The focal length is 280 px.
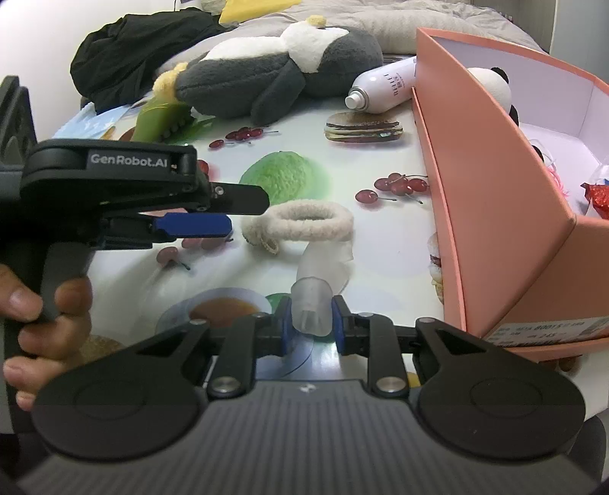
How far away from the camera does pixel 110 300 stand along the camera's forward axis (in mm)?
197

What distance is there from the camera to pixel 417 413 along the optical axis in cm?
4.7

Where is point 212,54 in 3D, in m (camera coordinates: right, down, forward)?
(-0.129, -0.241, 0.305)

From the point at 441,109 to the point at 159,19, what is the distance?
853mm

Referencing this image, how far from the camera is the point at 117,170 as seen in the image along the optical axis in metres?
0.088

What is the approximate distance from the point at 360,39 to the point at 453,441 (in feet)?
1.370

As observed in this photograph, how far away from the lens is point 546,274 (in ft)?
0.213

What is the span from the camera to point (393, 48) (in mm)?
508

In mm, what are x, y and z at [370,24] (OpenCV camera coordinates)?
(132, -457, 475)

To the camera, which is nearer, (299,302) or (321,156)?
(299,302)

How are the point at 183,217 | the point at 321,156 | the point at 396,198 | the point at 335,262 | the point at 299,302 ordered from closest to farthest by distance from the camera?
the point at 299,302
the point at 335,262
the point at 183,217
the point at 396,198
the point at 321,156

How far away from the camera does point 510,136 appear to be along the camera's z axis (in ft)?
0.273

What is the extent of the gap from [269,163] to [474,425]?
0.938 feet

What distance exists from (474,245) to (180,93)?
0.352 m

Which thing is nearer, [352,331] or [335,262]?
[352,331]

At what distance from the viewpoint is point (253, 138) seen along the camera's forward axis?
0.334 m

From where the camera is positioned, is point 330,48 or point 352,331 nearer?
point 352,331

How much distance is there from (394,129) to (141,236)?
292 millimetres

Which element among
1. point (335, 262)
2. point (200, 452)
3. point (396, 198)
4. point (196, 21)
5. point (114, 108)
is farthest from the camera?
point (196, 21)

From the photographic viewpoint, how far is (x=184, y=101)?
1.011 feet

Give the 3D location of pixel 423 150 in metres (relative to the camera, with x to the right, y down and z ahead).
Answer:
(0.118, -0.088, 0.267)

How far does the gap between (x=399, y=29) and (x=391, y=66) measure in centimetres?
27.4

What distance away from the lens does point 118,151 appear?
0.089 m
